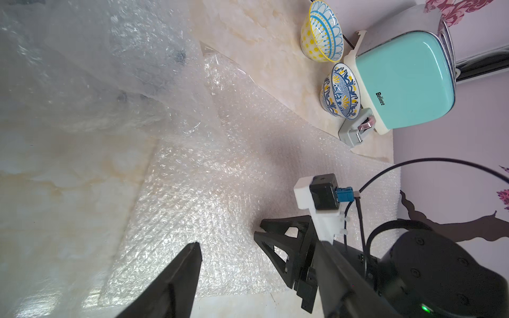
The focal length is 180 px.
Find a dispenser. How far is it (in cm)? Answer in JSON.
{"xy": [355, 129], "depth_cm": 43.4}
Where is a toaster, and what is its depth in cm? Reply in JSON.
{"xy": [404, 82], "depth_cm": 43.8}
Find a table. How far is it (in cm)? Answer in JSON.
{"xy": [55, 198], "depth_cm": 16.4}
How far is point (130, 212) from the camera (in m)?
0.195
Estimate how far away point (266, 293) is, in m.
0.285
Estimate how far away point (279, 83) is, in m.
0.345
